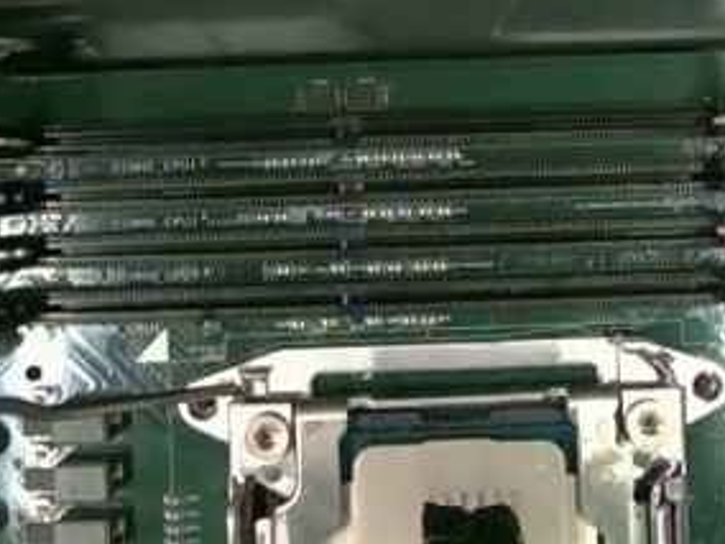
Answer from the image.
Can you tell how far the cover at 463,358 is from the camera? Answer in centimeters. Just the number. -> 19.0
Give me the range from the camera to the cpu at 425,481. Answer in centimeters. Just the number. -> 18.6
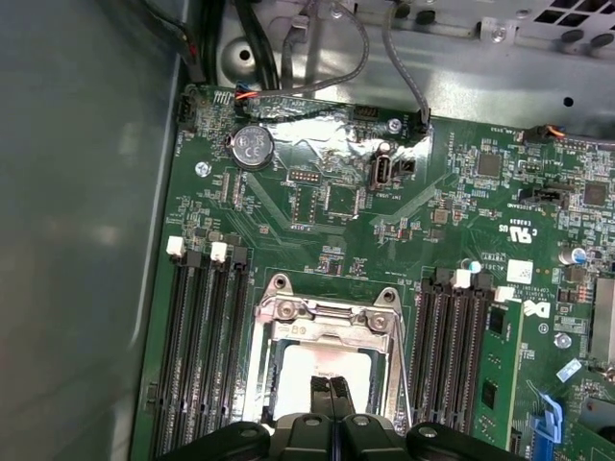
Can you tell how far the cover at 327,311 is from the camera? Answer in centimeters. Just the number. -> 18.7
Give me the range from the camera to the locking lever at 405,376. Answer in centimeters. Just the number. -> 18.0
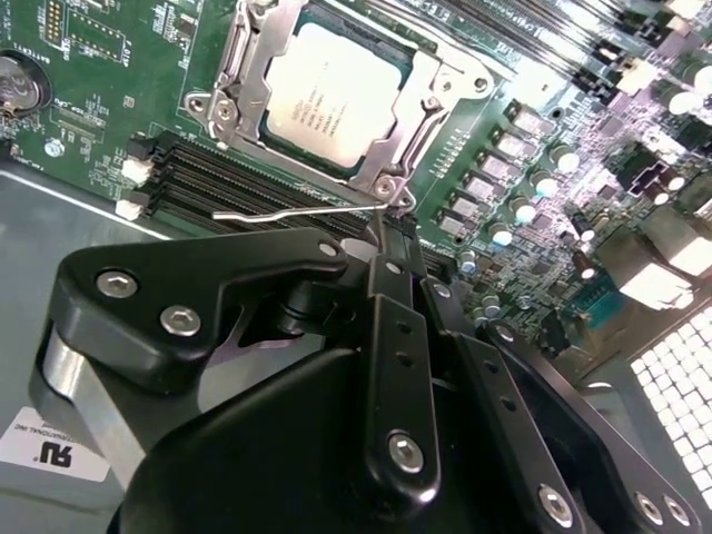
Can you tell how far the cpu cover at 428,111 is from the camera? Answer in centimeters. Just the number. -> 16.5
Give me the range from the camera to the surface at 394,503. Answer in centimeters. Just the number. -> 5.9
